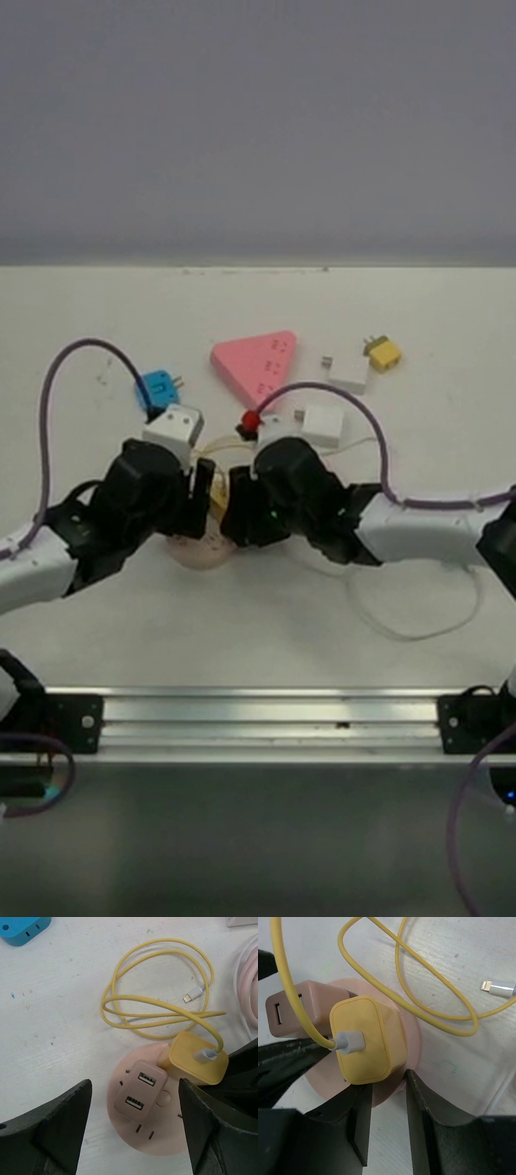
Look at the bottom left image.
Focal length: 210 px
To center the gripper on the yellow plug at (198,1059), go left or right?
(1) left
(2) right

2

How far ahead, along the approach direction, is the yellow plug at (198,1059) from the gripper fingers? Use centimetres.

0.7cm.

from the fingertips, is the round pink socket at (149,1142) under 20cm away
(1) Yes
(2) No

1

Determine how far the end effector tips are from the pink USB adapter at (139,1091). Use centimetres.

0.7cm.

